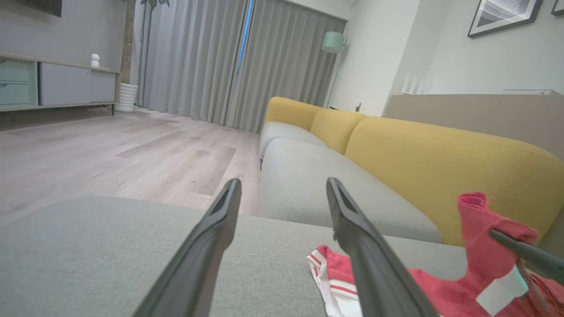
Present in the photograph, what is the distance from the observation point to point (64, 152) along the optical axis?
4.104 ft

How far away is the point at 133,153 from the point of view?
1.531m

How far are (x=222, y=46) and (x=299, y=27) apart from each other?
1210 mm

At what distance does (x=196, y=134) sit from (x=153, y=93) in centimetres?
145.8

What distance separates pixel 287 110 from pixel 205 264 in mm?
2807

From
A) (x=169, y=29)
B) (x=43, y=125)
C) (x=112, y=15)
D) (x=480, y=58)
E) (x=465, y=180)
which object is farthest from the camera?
(x=169, y=29)

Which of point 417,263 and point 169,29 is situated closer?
point 417,263

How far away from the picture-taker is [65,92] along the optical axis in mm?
1687

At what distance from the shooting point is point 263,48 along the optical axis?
3.310 m

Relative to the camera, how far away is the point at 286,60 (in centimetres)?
339.4

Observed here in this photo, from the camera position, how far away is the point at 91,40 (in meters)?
2.208

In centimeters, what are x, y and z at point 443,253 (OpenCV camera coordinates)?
(35.4, 18.8, 46.0)

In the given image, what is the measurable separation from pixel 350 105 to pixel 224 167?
5.544 feet

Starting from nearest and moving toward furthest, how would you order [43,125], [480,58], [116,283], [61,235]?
[116,283], [61,235], [480,58], [43,125]

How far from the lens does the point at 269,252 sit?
0.320 m

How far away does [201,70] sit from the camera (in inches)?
130.39

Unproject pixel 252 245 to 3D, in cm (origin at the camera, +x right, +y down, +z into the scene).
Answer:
(-4.5, 11.8, 32.6)

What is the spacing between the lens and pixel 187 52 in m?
3.217

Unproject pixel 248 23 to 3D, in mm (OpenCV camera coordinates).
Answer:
(-494, -2177, 3191)

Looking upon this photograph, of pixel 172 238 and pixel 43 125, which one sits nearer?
pixel 172 238

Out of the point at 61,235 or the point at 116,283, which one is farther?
the point at 61,235

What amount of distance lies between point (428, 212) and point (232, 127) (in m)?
3.225

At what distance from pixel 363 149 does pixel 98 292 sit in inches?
56.61
